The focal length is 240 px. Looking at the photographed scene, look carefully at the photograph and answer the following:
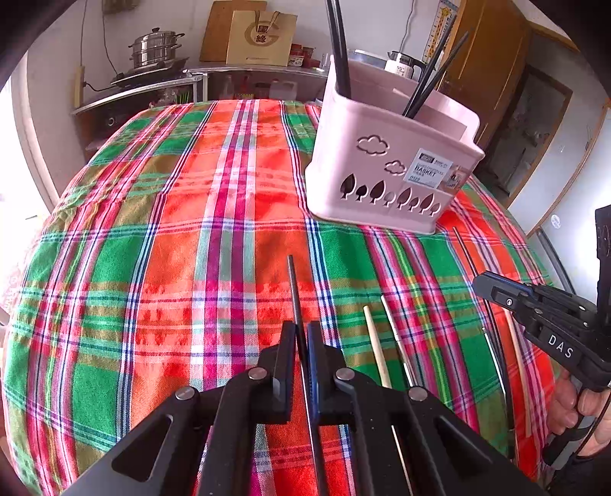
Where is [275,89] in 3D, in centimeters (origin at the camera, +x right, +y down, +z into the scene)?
(-15.9, -101.7, 105.8)

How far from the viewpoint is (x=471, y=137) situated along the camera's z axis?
0.533 feet

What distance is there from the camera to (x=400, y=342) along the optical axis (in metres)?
0.149

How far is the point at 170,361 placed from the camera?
116mm

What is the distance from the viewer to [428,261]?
20.3cm

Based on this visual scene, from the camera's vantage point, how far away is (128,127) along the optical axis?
279 mm

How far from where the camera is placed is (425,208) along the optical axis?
20.8 centimetres

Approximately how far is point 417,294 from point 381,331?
0.051m

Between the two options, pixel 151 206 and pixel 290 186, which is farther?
pixel 290 186

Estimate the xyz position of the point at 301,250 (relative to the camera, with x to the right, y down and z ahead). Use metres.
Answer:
(-0.001, -0.013, 0.181)

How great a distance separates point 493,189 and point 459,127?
354.4 cm

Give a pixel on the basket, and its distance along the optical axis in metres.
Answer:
(382, 171), 0.174 metres

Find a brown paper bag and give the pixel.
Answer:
(262, 36)

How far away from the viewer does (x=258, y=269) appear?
6.47 inches

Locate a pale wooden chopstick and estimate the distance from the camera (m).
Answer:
[376,352], 0.142 m

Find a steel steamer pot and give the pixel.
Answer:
(156, 47)

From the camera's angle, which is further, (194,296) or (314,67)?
(314,67)

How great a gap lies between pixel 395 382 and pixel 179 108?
1.770ft

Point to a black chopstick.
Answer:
[294,292]

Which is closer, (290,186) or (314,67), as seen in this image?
(290,186)

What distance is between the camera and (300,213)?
20.3 centimetres

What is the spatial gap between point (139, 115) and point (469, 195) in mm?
653
